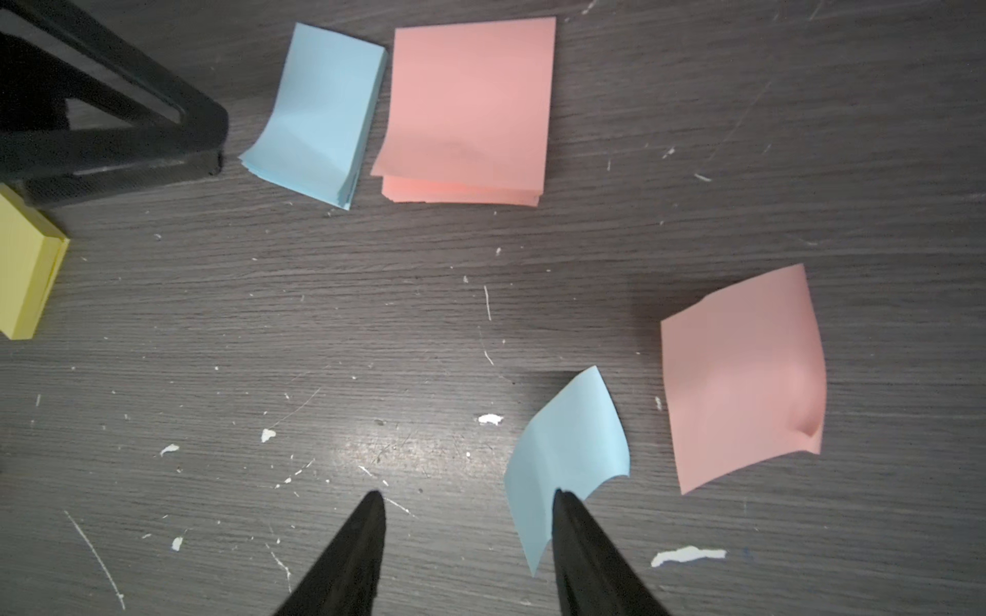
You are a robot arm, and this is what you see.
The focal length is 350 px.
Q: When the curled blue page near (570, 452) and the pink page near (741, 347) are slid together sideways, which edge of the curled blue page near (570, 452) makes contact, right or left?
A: right
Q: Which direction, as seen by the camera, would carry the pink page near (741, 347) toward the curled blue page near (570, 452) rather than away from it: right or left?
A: left
